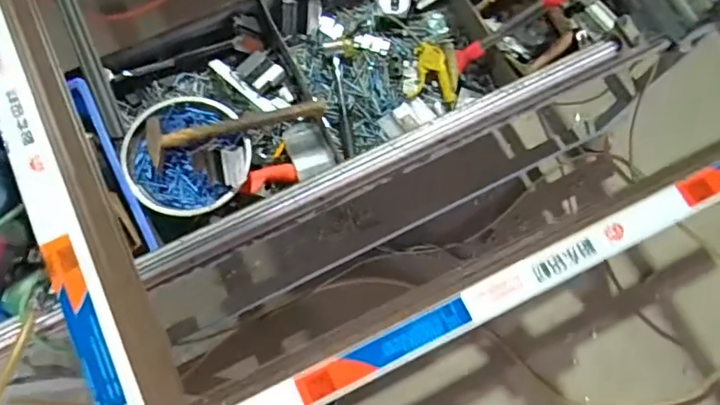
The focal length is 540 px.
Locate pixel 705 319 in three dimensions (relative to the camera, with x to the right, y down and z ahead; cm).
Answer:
(89.0, 30.2, 139.9)

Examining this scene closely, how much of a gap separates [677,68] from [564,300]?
0.650 m

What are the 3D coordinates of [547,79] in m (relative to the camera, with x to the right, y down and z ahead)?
(0.286, -0.187, 0.829)

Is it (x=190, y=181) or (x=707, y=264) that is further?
(x=707, y=264)

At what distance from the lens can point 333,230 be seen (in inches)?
56.40

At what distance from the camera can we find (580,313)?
1.421m

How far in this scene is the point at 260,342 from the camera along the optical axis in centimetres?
138.7

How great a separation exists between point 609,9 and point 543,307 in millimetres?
760

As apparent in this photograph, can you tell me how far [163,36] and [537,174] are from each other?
100.1 cm

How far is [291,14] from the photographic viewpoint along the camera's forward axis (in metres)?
1.034

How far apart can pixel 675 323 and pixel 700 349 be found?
0.268 feet

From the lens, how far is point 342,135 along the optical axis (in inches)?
39.84

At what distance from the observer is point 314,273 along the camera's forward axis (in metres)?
1.404

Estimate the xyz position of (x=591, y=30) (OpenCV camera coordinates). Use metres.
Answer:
(0.440, -0.328, 1.033)

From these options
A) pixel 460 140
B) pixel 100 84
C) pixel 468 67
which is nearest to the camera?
pixel 460 140

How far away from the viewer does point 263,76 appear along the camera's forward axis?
3.283 ft

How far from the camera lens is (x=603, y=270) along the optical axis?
4.769ft

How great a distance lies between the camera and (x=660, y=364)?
1.436 meters

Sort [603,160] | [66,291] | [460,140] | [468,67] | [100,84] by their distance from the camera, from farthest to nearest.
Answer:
[603,160]
[468,67]
[100,84]
[460,140]
[66,291]

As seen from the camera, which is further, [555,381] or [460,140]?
[555,381]

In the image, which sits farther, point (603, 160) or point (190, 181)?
point (603, 160)

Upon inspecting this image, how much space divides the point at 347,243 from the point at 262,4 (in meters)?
0.639

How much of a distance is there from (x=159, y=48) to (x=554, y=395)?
3.996 ft
